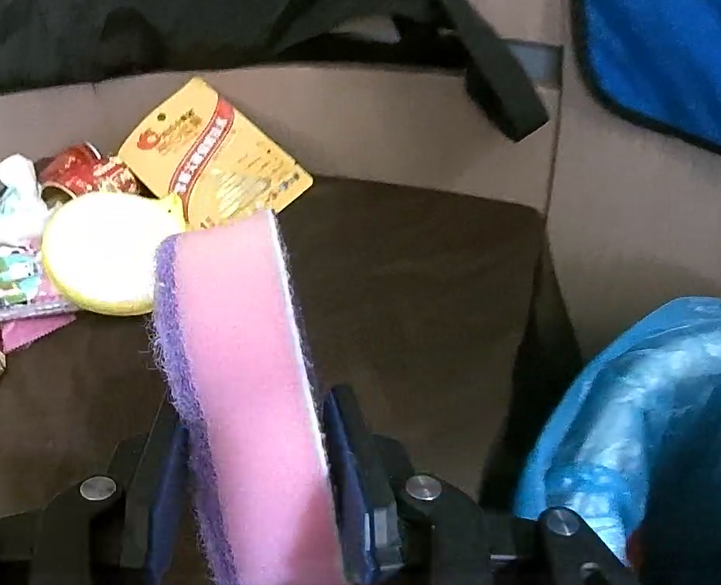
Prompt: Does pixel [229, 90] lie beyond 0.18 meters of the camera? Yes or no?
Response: yes

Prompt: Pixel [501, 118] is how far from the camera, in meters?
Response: 0.263

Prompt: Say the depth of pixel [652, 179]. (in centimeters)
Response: 27.1

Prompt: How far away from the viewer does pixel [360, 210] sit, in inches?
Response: 13.5

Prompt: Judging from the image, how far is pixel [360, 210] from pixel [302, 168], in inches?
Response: 3.1

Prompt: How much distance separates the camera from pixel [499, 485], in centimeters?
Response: 20.5

